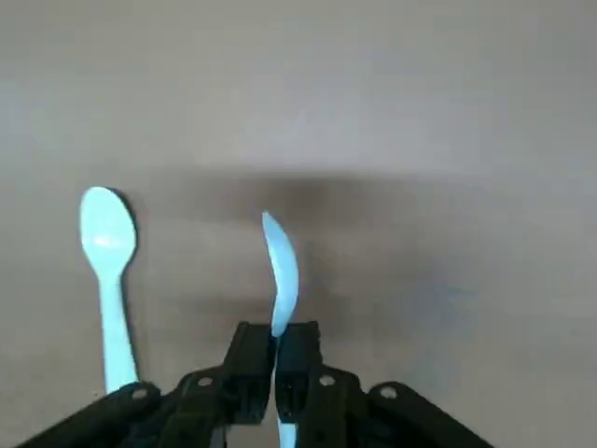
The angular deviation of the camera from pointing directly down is 10 deg.
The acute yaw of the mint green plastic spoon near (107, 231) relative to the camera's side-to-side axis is 86 deg.
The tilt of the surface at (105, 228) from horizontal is 3 deg.
